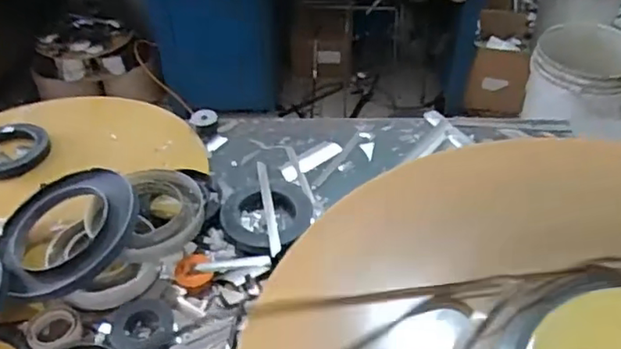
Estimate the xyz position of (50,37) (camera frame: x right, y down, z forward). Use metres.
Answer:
(-0.942, -0.495, 2.175)

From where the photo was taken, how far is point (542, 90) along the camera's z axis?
190.7 cm

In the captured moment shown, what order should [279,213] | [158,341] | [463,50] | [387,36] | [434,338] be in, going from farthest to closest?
[387,36], [463,50], [279,213], [158,341], [434,338]

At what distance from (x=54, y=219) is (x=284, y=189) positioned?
1.005 ft

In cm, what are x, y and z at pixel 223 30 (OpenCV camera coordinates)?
(-30.6, -50.2, 210.3)

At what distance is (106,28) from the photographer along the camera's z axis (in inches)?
88.08

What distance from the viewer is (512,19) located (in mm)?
2227

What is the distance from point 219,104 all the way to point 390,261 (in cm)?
157.3

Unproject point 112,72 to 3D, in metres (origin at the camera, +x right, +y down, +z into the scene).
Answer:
(-0.716, -0.369, 2.168)

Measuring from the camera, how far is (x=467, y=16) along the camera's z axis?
198.9 centimetres

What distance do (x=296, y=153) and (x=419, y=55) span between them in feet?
4.929

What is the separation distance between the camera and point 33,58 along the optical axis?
2181 millimetres

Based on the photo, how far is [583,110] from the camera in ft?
5.891

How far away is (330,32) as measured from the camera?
230.9cm

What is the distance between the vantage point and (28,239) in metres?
0.769

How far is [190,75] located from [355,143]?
136.8 centimetres

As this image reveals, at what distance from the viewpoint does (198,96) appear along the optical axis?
2215mm

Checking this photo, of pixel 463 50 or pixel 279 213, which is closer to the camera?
pixel 279 213

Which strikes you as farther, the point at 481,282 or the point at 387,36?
the point at 387,36

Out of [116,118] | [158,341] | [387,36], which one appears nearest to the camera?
[158,341]

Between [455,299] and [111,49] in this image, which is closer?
[455,299]

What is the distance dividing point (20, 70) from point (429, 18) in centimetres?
150.3

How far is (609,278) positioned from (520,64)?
1.852 metres
